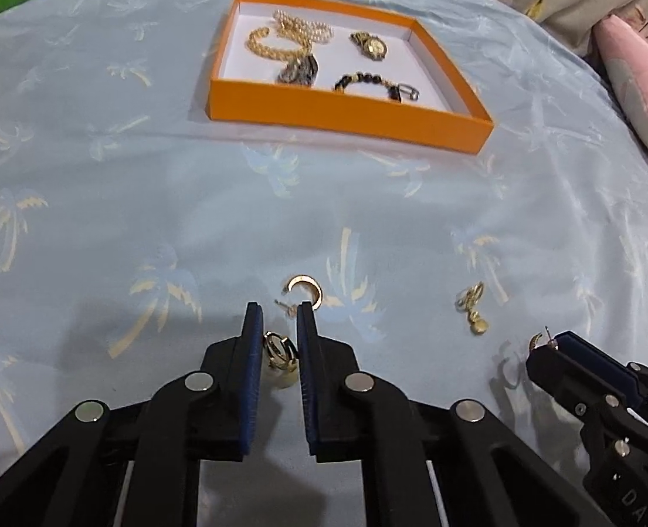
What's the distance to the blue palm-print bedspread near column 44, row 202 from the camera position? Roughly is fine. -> 6 inches, roughly.
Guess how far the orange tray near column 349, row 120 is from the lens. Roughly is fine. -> Around 9 inches.
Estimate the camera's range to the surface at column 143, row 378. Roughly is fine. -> 5 inches or so.
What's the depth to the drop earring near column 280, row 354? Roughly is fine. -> Estimated at 5 inches.
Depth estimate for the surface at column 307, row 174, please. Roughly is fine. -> Approximately 8 inches.
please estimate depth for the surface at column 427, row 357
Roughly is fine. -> Its depth is about 6 inches.
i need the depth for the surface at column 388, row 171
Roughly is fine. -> It's roughly 9 inches from the lens.
